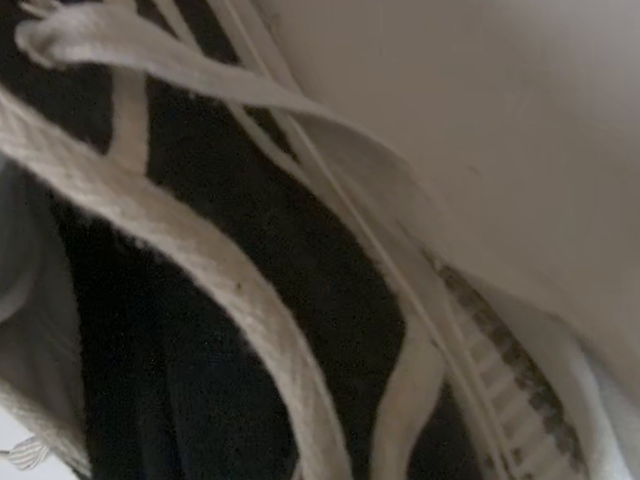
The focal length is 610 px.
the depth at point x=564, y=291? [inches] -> 5.4 inches
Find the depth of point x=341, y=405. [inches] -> 3.4 inches
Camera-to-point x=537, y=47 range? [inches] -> 5.4 inches
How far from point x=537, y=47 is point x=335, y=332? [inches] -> 3.0 inches
